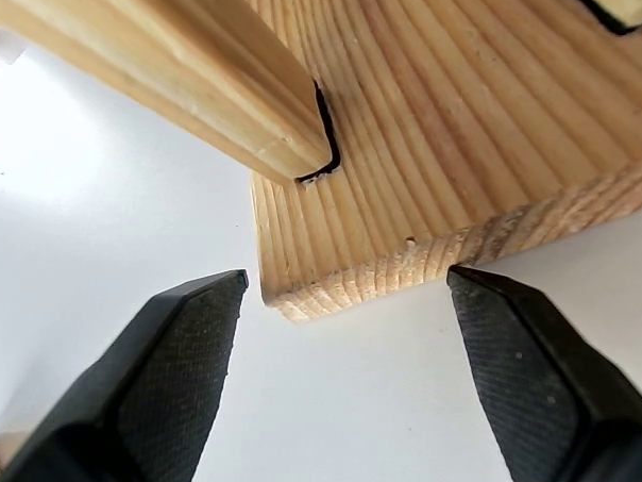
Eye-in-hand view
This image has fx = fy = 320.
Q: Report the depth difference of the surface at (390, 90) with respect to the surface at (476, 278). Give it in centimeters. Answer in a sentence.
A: Along the optical axis, the surface at (390, 90) is offset behind the surface at (476, 278) by 3.6 centimeters.
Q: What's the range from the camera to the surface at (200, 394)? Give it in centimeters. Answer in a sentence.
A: The distance between the camera and the surface at (200, 394) comes out to 7.1 centimeters.
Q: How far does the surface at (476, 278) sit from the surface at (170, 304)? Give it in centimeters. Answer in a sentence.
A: The real-world distance between the surface at (170, 304) and the surface at (476, 278) is approximately 6.9 centimeters.
